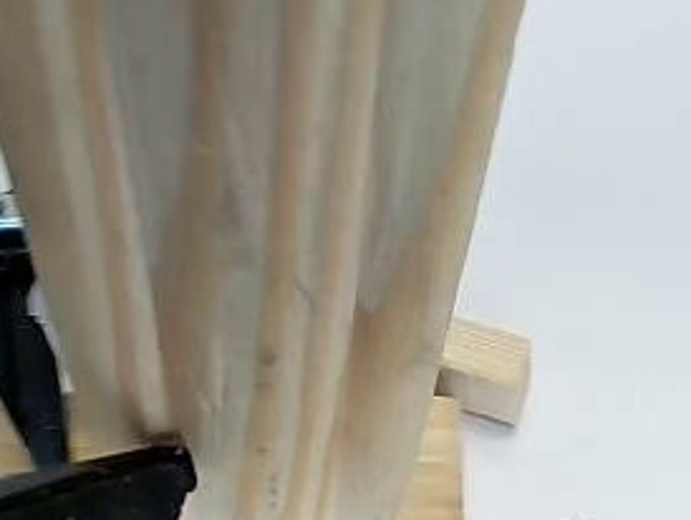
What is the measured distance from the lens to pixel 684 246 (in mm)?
407

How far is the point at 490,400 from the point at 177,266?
0.218 meters

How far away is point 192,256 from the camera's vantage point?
9.5 cm

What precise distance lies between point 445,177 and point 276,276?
2.2 centimetres

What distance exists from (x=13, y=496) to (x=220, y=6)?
0.048 metres

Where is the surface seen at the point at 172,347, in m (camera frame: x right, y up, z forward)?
(-0.020, -0.011, 0.101)

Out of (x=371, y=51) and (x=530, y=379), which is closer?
(x=371, y=51)

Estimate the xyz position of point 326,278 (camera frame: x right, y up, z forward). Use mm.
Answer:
(-2, -2, 94)

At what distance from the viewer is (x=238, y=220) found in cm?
9.1

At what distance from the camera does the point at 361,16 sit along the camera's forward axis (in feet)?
0.263

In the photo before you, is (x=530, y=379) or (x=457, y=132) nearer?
(x=457, y=132)

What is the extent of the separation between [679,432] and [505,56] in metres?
0.253

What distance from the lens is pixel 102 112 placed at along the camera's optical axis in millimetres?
89

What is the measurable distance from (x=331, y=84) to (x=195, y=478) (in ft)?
0.170

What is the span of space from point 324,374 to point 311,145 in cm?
3.0

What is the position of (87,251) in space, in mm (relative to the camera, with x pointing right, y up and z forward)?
(-27, 0, 96)

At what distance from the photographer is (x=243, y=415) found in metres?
0.105

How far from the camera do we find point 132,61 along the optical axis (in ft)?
0.282

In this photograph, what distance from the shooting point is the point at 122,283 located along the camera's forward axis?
0.320ft

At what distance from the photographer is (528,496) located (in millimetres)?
268
